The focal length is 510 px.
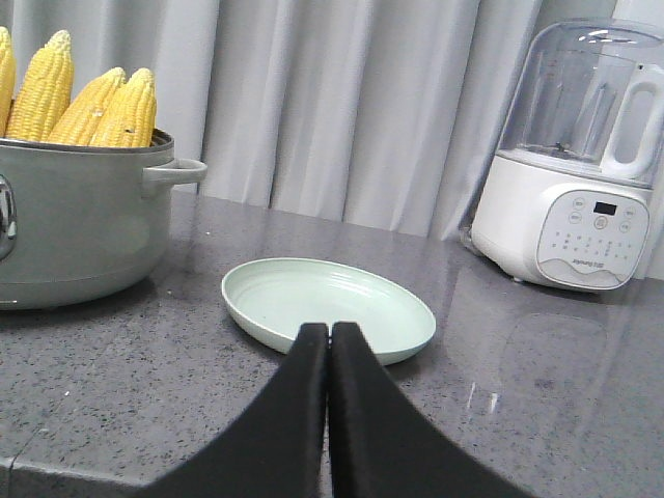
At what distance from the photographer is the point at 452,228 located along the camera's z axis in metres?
0.897

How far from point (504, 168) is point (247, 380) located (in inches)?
21.17

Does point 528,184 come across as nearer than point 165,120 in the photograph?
Yes

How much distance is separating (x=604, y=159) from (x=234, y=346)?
1.935ft

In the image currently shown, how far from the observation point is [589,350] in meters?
0.555

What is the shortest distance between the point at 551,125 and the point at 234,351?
62.7 centimetres

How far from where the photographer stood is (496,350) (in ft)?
1.666

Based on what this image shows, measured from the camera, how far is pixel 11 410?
0.976 feet

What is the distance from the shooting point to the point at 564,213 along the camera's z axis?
26.64 inches

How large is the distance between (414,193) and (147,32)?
0.502 metres

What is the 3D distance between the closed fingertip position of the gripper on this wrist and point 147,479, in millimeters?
203

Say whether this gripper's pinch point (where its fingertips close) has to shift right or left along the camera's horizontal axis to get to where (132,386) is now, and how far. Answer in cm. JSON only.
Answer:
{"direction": "left", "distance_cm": 13.2}

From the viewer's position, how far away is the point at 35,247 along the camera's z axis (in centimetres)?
36.2

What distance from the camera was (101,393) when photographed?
327mm

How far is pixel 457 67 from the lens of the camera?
2.684 ft

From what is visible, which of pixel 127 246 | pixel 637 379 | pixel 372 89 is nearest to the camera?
pixel 127 246

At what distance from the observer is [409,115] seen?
854mm

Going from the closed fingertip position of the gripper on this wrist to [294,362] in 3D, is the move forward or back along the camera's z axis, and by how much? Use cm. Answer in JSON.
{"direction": "back", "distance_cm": 2.6}

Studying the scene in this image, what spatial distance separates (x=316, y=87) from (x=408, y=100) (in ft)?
0.497

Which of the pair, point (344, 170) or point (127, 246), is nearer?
point (127, 246)

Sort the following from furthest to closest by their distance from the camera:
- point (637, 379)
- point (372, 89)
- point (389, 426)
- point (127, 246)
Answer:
point (372, 89), point (637, 379), point (127, 246), point (389, 426)

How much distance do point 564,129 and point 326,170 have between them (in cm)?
37.6

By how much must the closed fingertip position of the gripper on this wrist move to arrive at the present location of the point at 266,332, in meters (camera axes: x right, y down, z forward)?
(-0.051, 0.046, 0.272)

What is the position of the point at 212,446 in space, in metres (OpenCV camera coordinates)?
(-0.016, 0.028, 0.069)

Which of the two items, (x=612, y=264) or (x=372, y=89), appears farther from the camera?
(x=372, y=89)

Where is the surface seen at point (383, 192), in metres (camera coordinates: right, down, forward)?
(0.089, -0.070, 0.890)

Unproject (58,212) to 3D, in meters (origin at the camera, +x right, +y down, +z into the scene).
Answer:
(-0.194, -0.015, 0.365)
